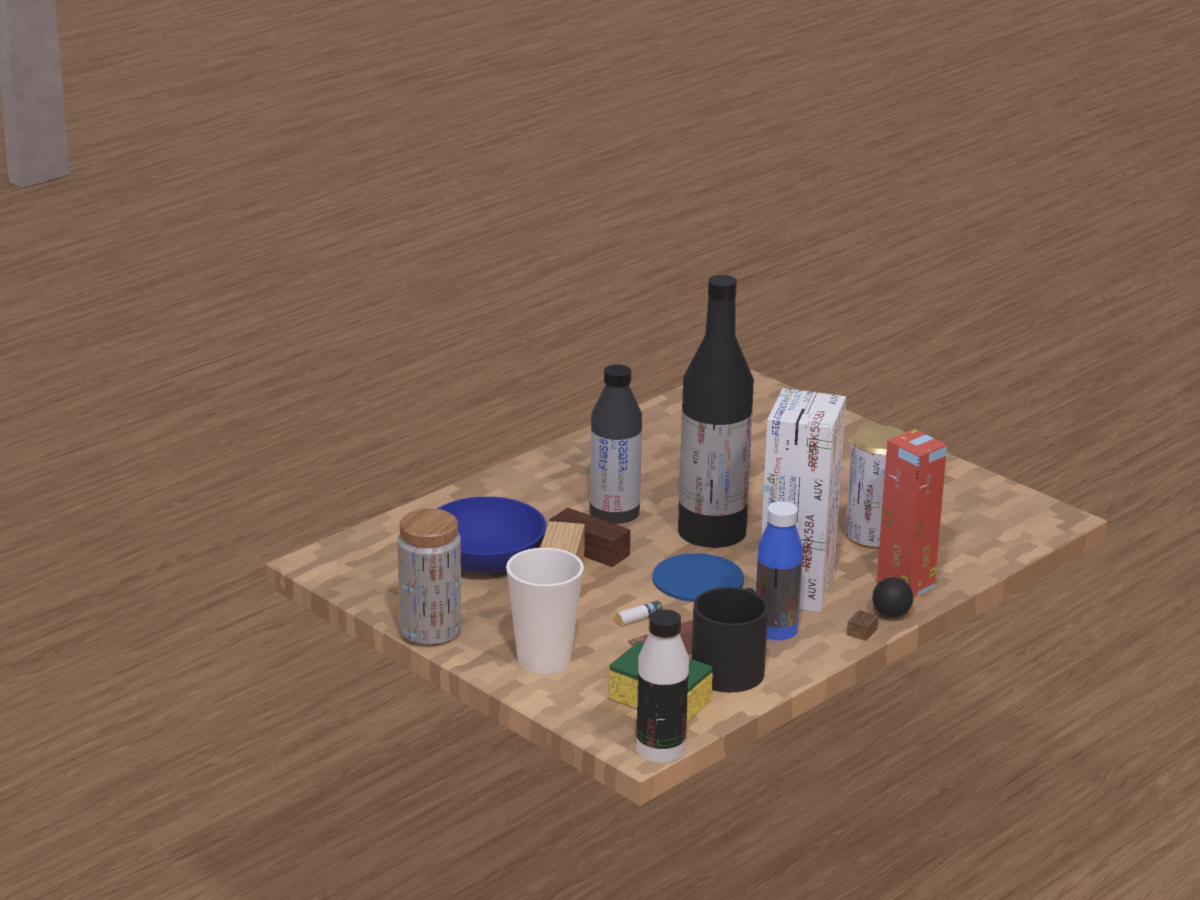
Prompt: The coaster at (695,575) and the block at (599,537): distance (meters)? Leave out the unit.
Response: 0.11

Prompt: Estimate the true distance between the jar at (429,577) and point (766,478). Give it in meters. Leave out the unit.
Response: 0.36

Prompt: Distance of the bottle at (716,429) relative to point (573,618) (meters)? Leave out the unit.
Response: 0.31

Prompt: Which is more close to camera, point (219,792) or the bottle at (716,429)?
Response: bottle at (716,429)

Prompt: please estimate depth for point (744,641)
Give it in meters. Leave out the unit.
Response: 2.53

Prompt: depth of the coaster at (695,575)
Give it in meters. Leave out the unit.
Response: 2.75

